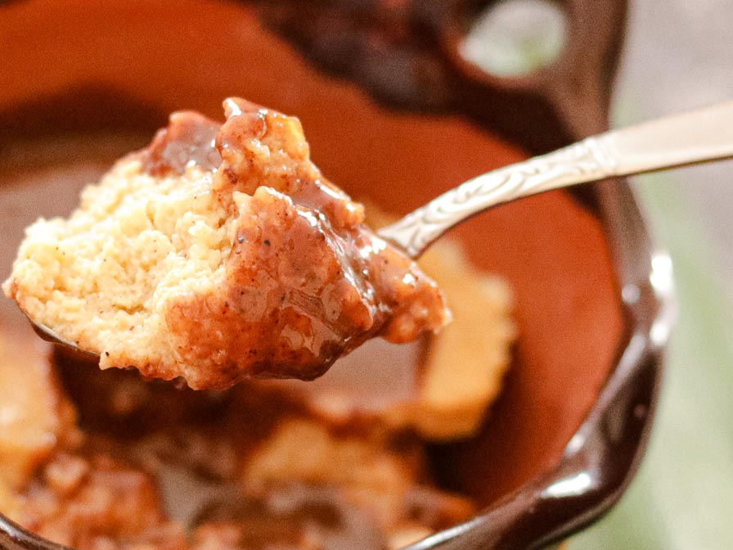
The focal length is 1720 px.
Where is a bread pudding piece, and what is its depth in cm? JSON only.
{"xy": [221, 260], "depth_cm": 20.9}
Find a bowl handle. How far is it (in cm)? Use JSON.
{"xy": [584, 5], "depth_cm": 26.3}
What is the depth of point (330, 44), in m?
0.278
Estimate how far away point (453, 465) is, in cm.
27.4
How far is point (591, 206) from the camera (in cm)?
25.4
